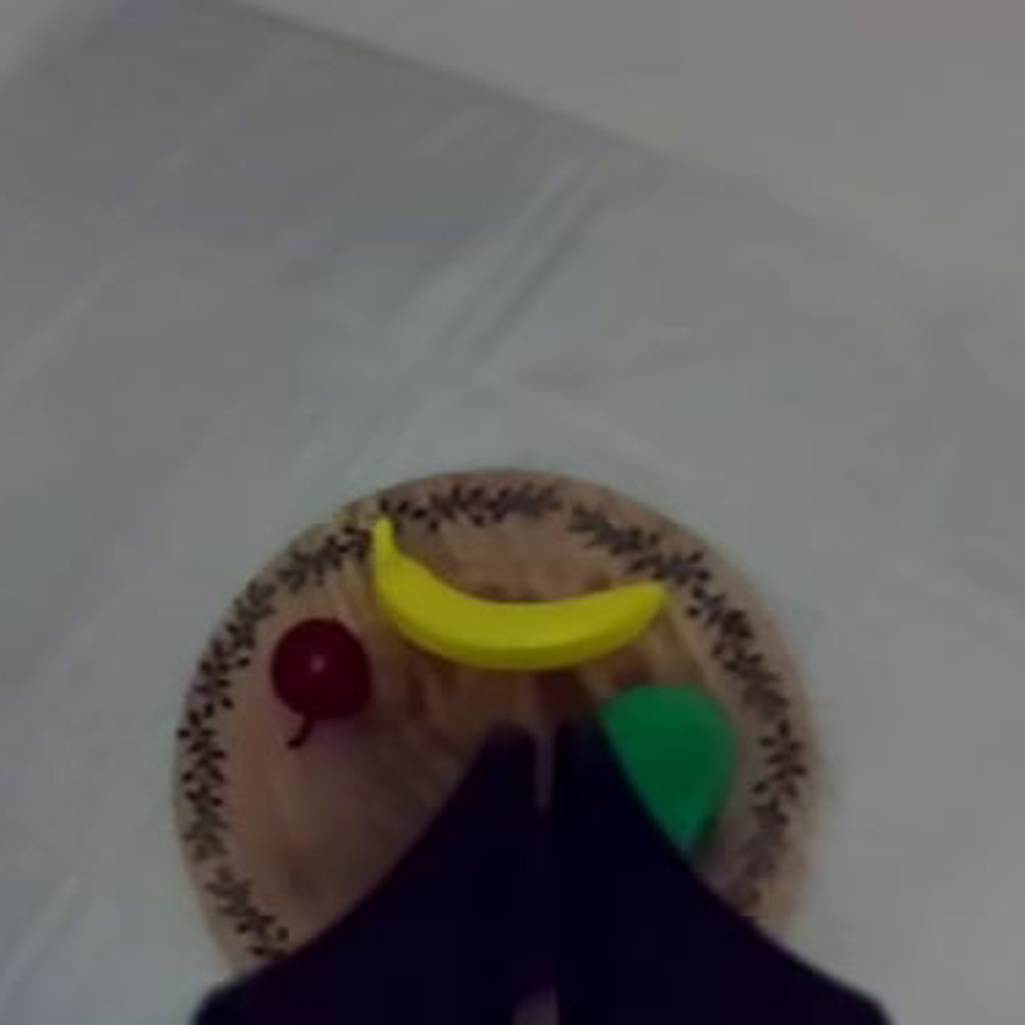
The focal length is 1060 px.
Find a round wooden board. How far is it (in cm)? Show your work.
Pixel: (298, 819)
Edges: (178, 732), (801, 687)
Size in the image = √((801 - 178)² + (732 - 687)²) = 625 px
Actual size ≈ 30.1 cm
Distance from the camera = focal length · actual size / size in the image = 1060 · 30.1 / 625 = 51.0 cm
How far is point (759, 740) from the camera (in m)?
0.48
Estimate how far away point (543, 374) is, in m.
0.57
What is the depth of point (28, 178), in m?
0.65
